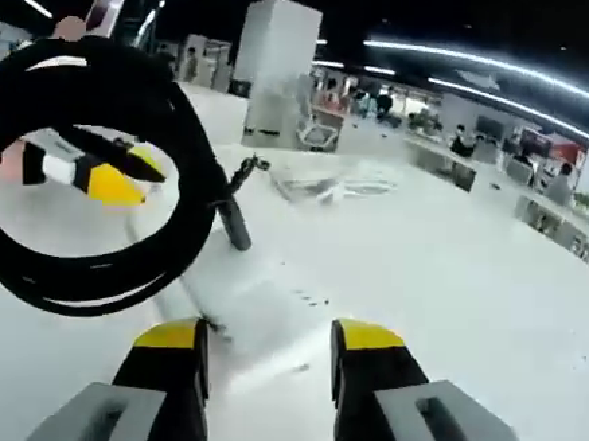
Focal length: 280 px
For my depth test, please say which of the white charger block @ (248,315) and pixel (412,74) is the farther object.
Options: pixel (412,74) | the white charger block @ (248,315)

pixel (412,74)

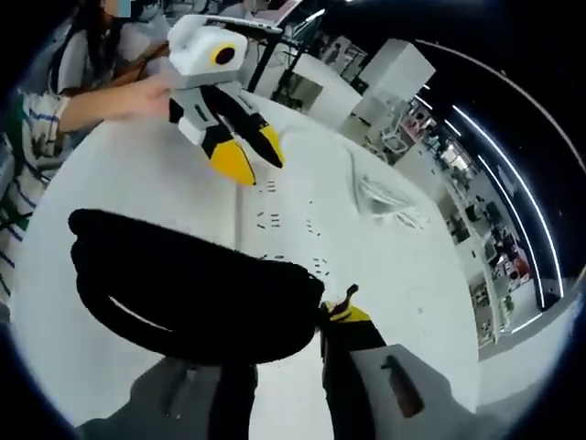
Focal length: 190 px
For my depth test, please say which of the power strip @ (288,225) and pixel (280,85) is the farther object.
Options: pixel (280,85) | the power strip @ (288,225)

pixel (280,85)

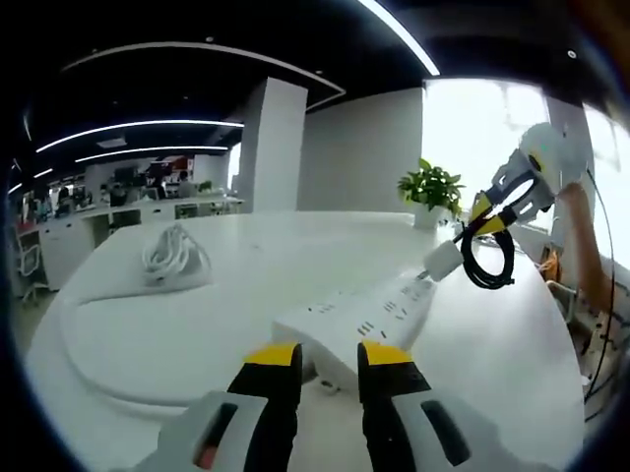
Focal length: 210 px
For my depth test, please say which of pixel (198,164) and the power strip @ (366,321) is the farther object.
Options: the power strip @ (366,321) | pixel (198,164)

pixel (198,164)

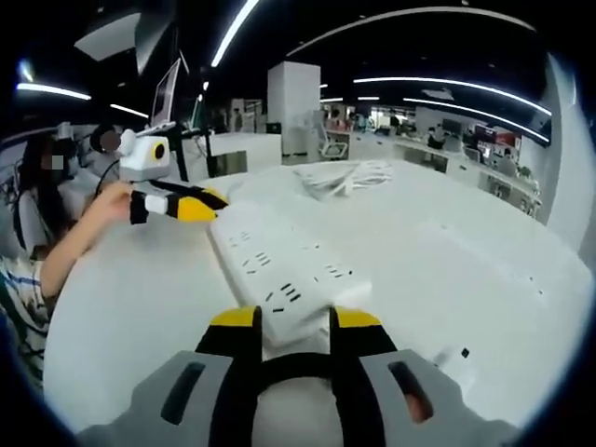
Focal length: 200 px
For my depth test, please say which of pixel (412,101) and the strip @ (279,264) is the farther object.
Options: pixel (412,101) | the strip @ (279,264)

pixel (412,101)

